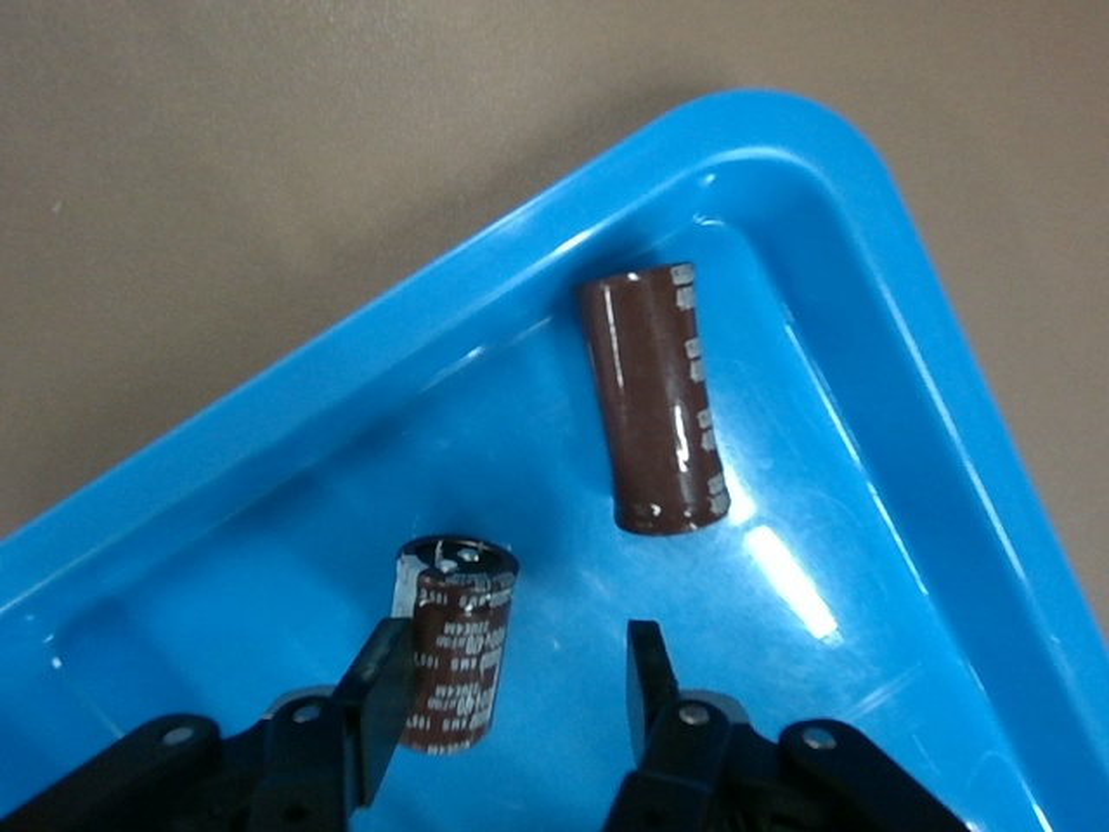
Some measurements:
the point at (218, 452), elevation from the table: 3.3 cm
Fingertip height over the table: 2.6 cm
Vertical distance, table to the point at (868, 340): 2.1 cm
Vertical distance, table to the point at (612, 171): 3.2 cm
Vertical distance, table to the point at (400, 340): 3.3 cm
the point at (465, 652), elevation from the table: 3.2 cm
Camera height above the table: 17.5 cm
